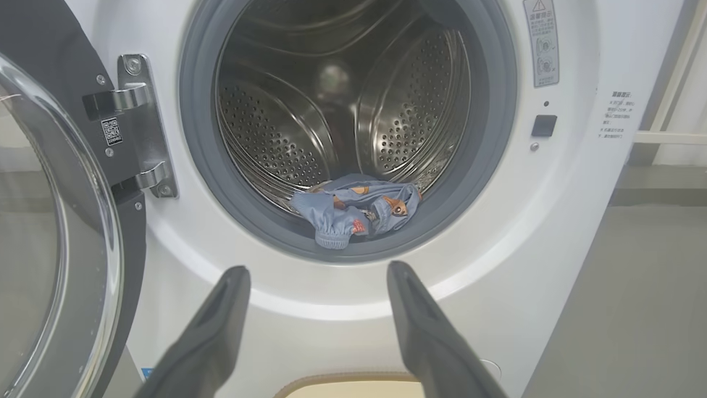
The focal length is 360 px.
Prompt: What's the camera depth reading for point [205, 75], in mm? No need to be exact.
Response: 336 mm

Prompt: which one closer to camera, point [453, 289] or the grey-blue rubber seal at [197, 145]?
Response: The grey-blue rubber seal at [197, 145]

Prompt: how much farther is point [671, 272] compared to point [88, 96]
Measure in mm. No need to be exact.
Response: 704 mm

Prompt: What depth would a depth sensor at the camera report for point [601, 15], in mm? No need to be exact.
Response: 334 mm

